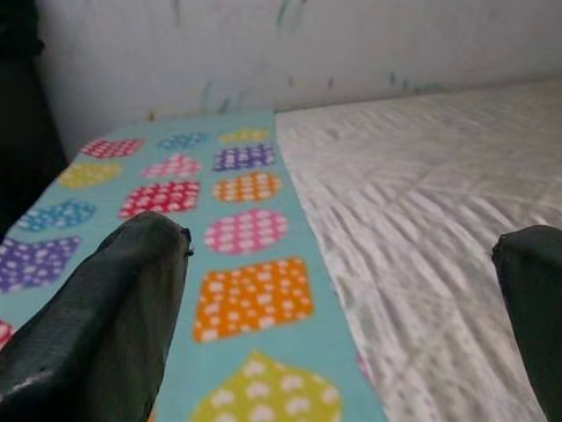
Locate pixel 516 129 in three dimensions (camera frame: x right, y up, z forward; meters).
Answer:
(0.531, 0.183, 1.040)

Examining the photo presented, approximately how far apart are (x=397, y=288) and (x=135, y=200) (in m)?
0.553

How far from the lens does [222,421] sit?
40.8 centimetres

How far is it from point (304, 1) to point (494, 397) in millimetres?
1231

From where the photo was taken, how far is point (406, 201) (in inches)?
30.07

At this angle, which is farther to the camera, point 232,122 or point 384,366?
point 232,122

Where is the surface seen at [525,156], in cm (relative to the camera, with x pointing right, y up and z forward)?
(47.1, 10.5, 88.4)

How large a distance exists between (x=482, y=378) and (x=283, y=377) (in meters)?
0.182

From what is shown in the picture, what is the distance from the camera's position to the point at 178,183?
95.3 centimetres

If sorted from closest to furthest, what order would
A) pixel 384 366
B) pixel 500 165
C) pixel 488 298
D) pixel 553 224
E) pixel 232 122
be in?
1. pixel 384 366
2. pixel 488 298
3. pixel 553 224
4. pixel 500 165
5. pixel 232 122

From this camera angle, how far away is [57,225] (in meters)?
0.843

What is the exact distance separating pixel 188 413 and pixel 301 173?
0.584 metres

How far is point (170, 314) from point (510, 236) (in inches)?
2.87

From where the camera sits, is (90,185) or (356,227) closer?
(356,227)

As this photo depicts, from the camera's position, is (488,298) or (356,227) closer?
(488,298)

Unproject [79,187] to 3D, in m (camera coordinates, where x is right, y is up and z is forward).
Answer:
(-0.410, 0.047, 0.983)

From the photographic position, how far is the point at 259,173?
0.955m

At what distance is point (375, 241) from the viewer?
2.165ft

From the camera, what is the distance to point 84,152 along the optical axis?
3.833ft

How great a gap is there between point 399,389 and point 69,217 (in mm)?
679

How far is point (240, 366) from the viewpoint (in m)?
0.469

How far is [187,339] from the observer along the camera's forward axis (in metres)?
0.521

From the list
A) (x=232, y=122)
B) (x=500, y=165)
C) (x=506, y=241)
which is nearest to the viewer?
(x=506, y=241)
